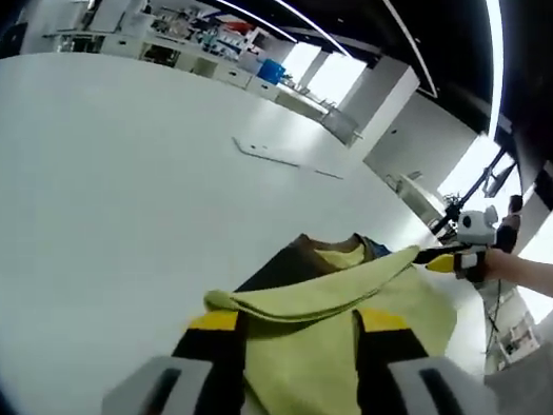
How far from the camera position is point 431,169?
13.020 ft

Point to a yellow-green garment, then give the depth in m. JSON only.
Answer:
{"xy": [320, 361], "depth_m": 0.132}

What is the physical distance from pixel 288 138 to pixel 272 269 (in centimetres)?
44.8

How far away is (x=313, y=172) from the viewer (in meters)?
0.463

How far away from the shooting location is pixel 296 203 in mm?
314

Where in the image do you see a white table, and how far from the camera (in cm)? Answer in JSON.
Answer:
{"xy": [110, 181], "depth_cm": 16.5}

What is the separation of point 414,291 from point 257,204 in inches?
10.33

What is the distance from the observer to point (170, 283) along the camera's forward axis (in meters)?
0.134

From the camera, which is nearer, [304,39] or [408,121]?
[408,121]

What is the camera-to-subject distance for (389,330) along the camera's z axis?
0.251ft

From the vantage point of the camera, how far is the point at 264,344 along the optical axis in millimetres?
129

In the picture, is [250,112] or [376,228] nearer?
[376,228]

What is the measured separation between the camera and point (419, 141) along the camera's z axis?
13.571 ft

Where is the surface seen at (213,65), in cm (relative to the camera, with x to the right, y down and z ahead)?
(-67.9, -144.3, 186.6)

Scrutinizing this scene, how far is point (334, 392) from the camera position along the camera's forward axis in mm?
111

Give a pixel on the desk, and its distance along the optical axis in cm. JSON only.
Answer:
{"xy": [110, 213], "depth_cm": 14.3}

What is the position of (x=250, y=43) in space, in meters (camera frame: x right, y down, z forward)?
(-0.721, -3.836, 4.137)

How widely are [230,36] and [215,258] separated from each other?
240.84 inches

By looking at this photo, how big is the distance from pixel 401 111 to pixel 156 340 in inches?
229.38

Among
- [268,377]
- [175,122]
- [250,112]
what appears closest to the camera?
[268,377]
